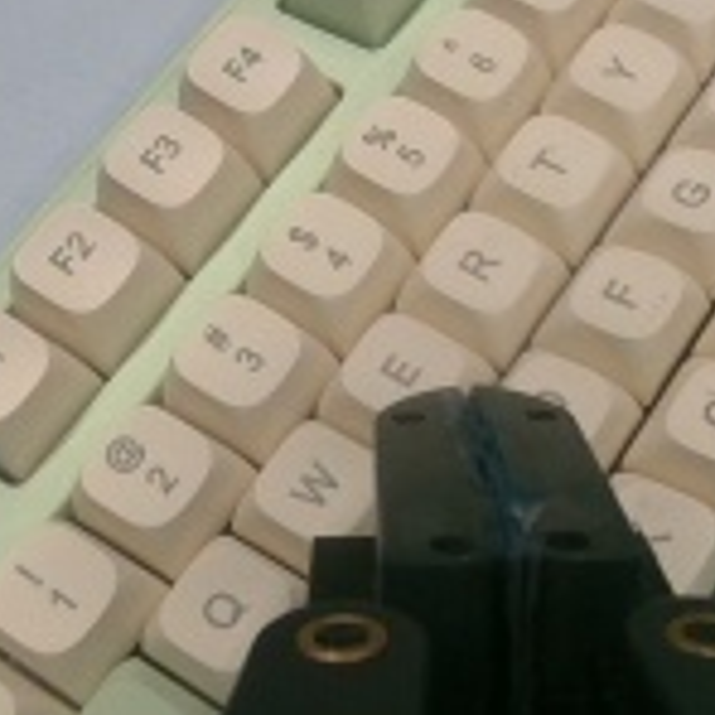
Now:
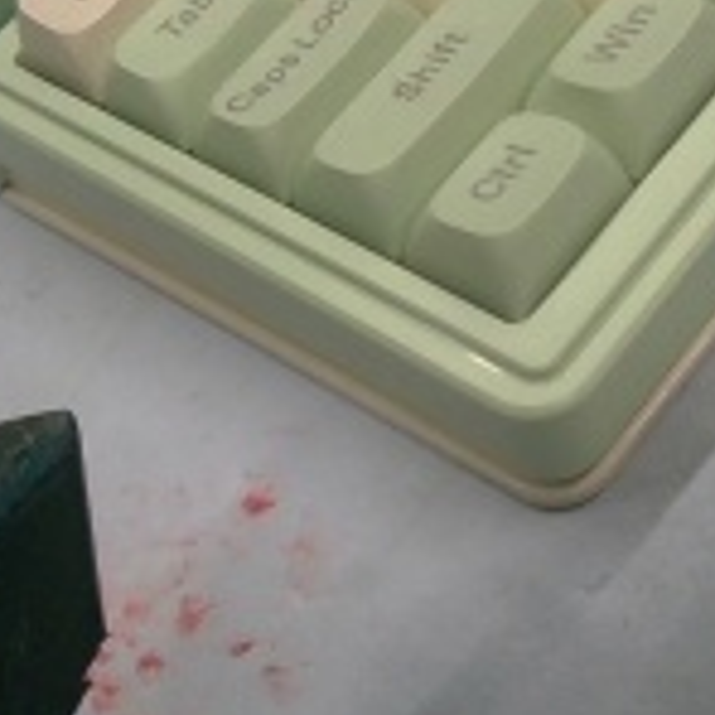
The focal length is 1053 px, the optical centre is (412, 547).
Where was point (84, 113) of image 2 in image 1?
out of view
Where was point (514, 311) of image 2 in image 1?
out of view
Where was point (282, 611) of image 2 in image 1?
out of view
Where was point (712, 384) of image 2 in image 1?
out of view
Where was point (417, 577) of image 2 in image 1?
out of view
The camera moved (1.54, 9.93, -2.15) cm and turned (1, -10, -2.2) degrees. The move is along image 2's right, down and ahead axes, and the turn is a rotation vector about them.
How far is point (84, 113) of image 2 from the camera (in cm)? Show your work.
In image 1: out of view, so can't triangulate
Estimated depth ≈ 14.8 cm
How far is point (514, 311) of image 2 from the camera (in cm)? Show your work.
In image 1: out of view, so can't triangulate
Estimated depth ≈ 11.9 cm
